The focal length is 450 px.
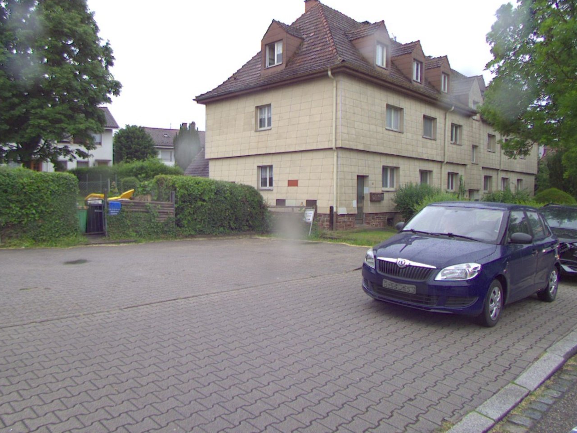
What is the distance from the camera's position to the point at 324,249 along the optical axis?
13.1m

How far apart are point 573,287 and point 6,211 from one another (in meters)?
12.7

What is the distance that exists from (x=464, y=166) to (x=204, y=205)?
58.1 feet

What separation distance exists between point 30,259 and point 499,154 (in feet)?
99.7

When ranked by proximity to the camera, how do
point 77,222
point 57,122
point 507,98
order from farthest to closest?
point 57,122 > point 507,98 > point 77,222

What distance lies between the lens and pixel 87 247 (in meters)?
11.6

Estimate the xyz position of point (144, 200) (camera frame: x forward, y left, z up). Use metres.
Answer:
(14.01, 4.69, 0.48)

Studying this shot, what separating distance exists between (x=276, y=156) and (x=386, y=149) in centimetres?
476

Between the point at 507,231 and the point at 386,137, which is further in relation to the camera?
the point at 386,137

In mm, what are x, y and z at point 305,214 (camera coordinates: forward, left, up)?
(17312, -619, 89)

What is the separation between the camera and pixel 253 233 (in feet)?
58.5

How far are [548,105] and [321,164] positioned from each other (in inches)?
299

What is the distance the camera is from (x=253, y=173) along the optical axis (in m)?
20.8

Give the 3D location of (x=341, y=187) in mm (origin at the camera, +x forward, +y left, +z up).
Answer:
(17933, -2011, 1073)

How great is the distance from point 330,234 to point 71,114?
2227 centimetres

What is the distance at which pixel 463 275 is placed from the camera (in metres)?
5.57

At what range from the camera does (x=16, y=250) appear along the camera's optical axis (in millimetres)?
10206

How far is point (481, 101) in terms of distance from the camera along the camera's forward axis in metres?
17.0

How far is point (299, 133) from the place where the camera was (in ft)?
61.8

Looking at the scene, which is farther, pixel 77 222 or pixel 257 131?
pixel 257 131

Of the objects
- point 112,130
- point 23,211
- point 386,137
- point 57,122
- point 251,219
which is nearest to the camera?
point 23,211

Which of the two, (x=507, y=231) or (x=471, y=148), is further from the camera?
(x=471, y=148)

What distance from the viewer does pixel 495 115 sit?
16425mm
